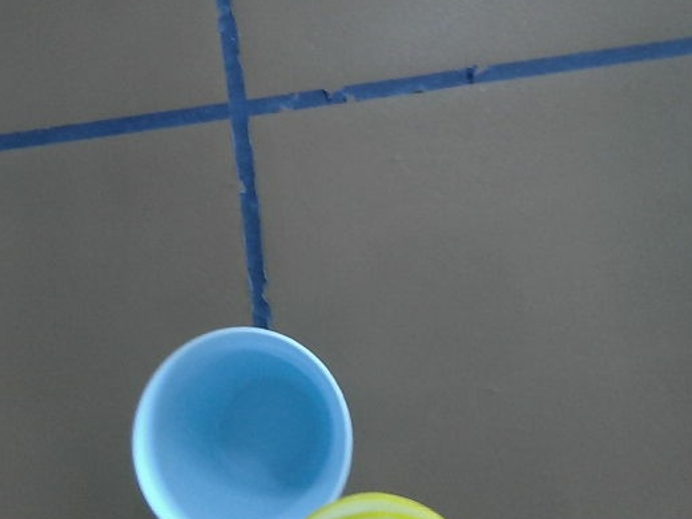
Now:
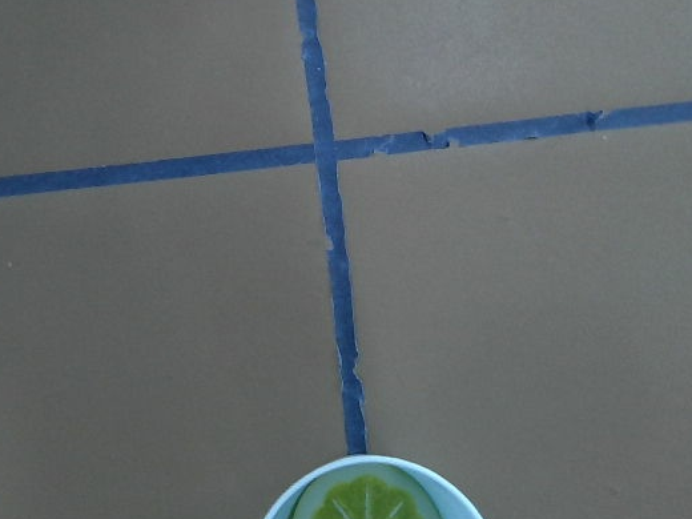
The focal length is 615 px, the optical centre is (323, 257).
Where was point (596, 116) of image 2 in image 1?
[474, 71]
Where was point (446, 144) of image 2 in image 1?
[343, 99]
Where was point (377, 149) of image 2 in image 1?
[283, 106]
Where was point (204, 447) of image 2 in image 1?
[132, 364]
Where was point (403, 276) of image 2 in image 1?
[306, 212]
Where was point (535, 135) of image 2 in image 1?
[421, 89]
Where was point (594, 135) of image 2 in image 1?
[472, 87]
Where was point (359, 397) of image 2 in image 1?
[268, 317]
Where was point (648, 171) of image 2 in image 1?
[520, 116]
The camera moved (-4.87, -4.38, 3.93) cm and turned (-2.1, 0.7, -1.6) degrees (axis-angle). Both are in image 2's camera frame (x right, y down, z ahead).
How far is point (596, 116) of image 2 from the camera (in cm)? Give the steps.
In image 1: (474, 71)
Lens distortion: small
Corrected for the turn = (474, 71) rotated by (2.1, -0.7, 1.6) degrees = (473, 51)
Disparity in x = 473 − 596 = -123 px
Pixels from centre = 473 − 323 = 150 px
Depth = (focal length × move right − pixels from centre × move ahead) ÷ disparity = (615 × (-4.87) − 150 × 3.93) ÷ (-123) = (-2995.05 − 589.5) ÷ (-123) = -3584.55 ÷ (-123) = 29.1 cm
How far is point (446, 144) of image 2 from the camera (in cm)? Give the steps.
In image 1: (343, 99)
Lens distortion: small
Corrected for the turn = (343, 99) rotated by (2.1, -0.7, 1.6) degrees = (340, 75)
Disparity in x = 340 − 446 = -106 px
Pixels from centre = 340 − 323 = 17 px
Depth = (focal length × move right − pixels from centre × move ahead) ÷ disparity = (615 × (-4.87) − 17 × 3.93) ÷ (-106) = (-2995.05 − 66.81) ÷ (-106) = -3061.86 ÷ (-106) = 28.9 cm
